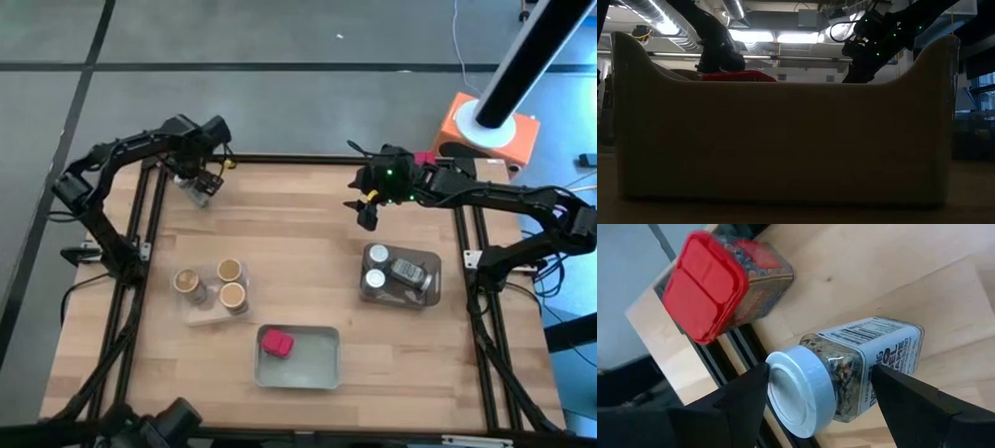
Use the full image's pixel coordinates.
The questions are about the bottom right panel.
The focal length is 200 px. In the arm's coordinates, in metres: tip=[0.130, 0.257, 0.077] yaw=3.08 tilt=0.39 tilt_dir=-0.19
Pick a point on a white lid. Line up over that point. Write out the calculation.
White lid: at (807, 390)
Going straight down, the gripper lands at: (816, 373)
Offset right in the image ≈ 0.003 m
Offset up in the image ≈ 0.003 m
Image right, in the arm's axes = (cos(yaw), sin(yaw)) = (cos(3.08), sin(3.08)) = (-0.998, 0.062)
Image up, in the arm's axes = (-sin(yaw), cos(yaw)) = (-0.062, -0.998)
Move = offset right × image right + offset up × image up = 0.003 × (-0.998, 0.062) + 0.003 × (-0.062, -0.998) = (-0.003, -0.003) m
Target = tip + move = (0.130, 0.257) + (-0.003, -0.003) = (0.127, 0.254) m
Distance to move = √((-0.003)² + (-0.003)²) = 0.004 m
Already lined up (within 0.02 m)? 0.004 < 0.02, so yes
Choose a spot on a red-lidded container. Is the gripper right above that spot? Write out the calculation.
Red-lidded container: at (721, 283)
Going straight down, the gripper lands at: (816, 373)
Offset right in the image ≈ -0.058 m
Offset up in the image ≈ 0.048 m
Image right, in the arm's axes = (cos(yaw), sin(yaw)) = (cos(3.08), sin(3.08)) = (-0.998, 0.062)
Image up, in the arm's axes = (-sin(yaw), cos(yaw)) = (-0.062, -0.998)
Move = offset right × image right + offset up × image up = -0.058 × (-0.998, 0.062) + 0.048 × (-0.062, -0.998) = (0.055, -0.052) m
Target = tip + move = (0.130, 0.257) + (0.055, -0.052) = (0.185, 0.205) m
Distance to move = √(0.055² + (-0.052)²) = 0.076 m
Lined up (within 0.02 m)? 0.076 ≥ 0.02, so no
